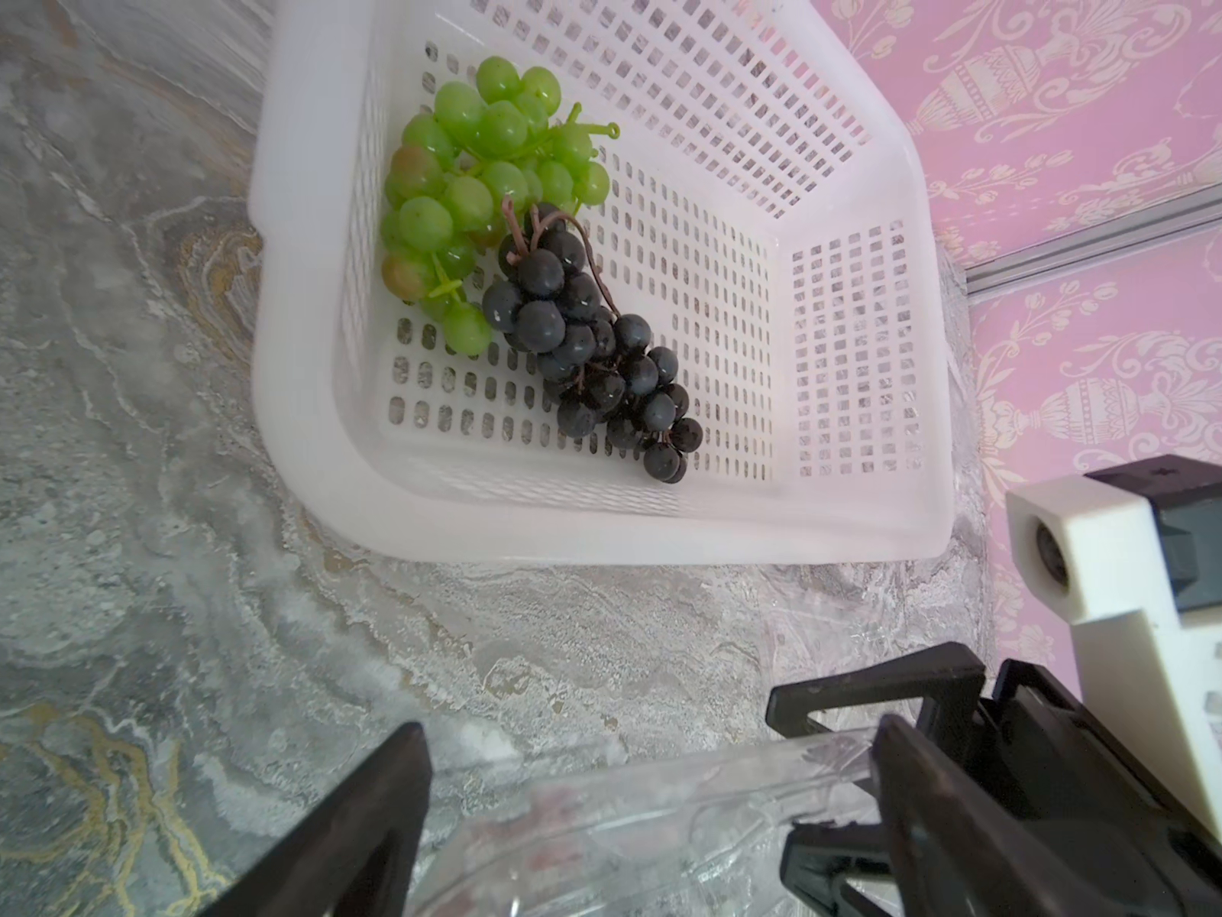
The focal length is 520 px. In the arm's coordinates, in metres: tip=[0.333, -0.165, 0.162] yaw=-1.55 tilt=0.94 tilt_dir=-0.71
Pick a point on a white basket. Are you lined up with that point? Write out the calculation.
White basket: at (763, 243)
Where the gripper would land, going straight down: (402, 641)
Offset right in the image ≈ 0.237 m
Offset up in the image ≈ 0.249 m
Image right, in the arm's axes = (cos(yaw), sin(yaw)) = (cos(-1.55), sin(-1.55)) = (0.021, -1.000)
Image up, in the arm's axes = (-sin(yaw), cos(yaw)) = (1.000, 0.021)
Move = offset right * image right + offset up * image up = 0.237 * (0.021, -1.000) + 0.249 * (1.000, 0.021) = (0.254, -0.232) m
New position = tip + move = (0.333, -0.165) + (0.254, -0.232) = (0.587, -0.397) m
Length of the move = sqrt(0.254^2 + (-0.232)^2) = 0.344 m
Lined up (within 0.02 m)? 0.344 >= 0.02, so no
